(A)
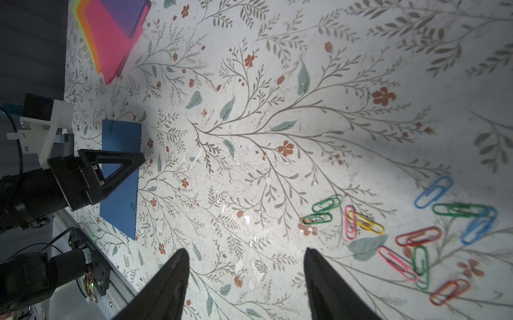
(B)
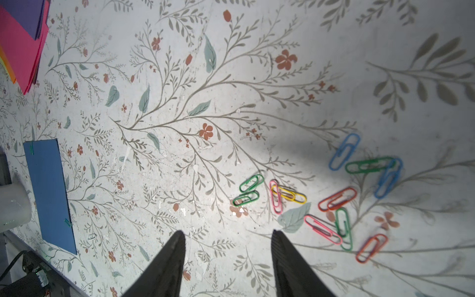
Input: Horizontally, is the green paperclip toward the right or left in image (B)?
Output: right
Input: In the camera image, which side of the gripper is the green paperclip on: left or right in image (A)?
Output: right
